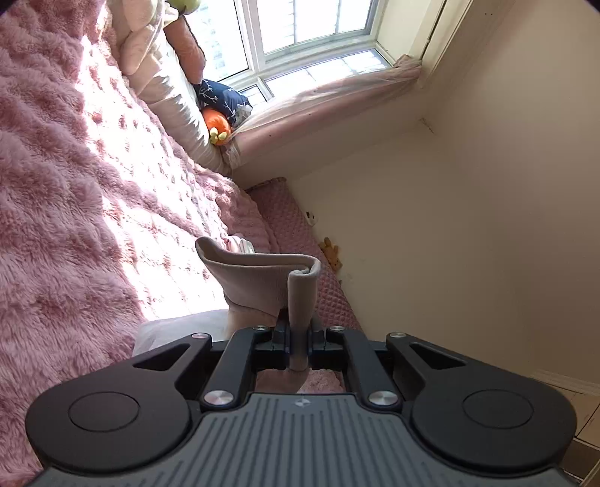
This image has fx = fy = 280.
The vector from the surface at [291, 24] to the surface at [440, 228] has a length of 2.21m.
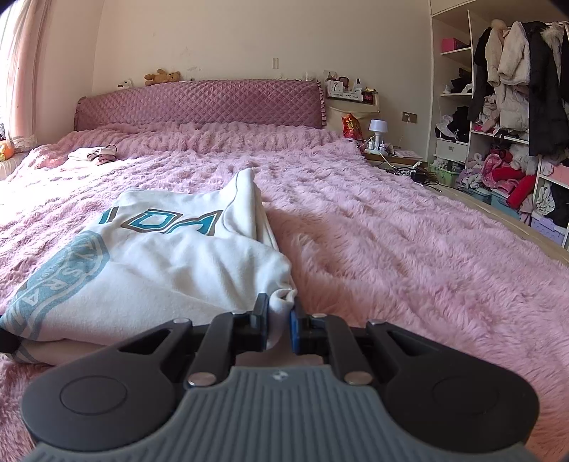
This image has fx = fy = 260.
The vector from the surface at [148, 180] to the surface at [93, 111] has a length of 1.72m.
